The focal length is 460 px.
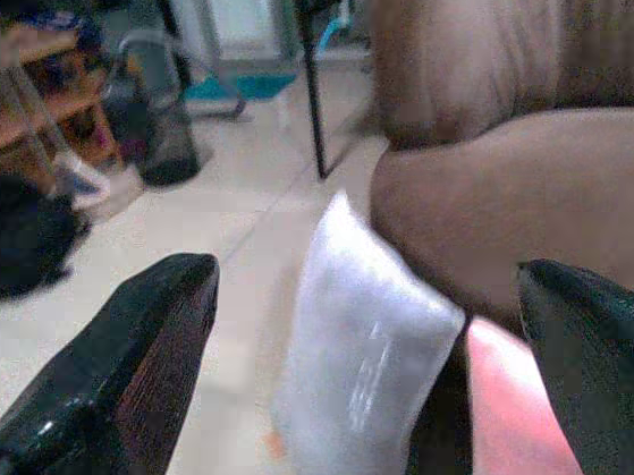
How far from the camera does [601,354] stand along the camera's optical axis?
71 millimetres

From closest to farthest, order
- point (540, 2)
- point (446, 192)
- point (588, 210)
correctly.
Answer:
point (588, 210), point (446, 192), point (540, 2)

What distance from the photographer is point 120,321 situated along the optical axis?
0.228ft

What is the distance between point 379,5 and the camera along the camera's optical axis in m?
0.62

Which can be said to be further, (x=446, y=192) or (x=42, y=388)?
(x=446, y=192)

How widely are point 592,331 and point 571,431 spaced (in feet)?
0.07

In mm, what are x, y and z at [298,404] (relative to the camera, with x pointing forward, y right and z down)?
(588, -23, 212)

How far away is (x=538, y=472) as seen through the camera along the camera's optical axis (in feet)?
1.25

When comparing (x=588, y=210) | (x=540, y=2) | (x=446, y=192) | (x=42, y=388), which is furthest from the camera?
(x=540, y=2)

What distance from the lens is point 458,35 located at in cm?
61.3

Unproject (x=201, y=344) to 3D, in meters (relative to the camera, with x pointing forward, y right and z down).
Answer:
(0.094, -0.023, 0.022)

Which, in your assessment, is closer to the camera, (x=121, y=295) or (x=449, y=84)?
(x=121, y=295)

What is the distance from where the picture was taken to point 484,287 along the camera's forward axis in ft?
1.54

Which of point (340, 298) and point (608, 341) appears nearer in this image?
point (608, 341)

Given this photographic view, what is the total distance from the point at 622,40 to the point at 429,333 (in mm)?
580

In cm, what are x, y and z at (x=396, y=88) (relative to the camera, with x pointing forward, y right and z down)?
(62.7, 11.0, -20.5)

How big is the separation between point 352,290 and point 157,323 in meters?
0.42

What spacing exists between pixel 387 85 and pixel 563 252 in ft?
1.07

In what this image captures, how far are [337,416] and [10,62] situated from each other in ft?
3.79

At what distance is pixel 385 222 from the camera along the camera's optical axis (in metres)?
0.60

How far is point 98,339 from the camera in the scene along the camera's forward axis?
0.218 feet

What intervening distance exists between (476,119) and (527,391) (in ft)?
1.40

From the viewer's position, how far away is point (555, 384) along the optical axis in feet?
0.29
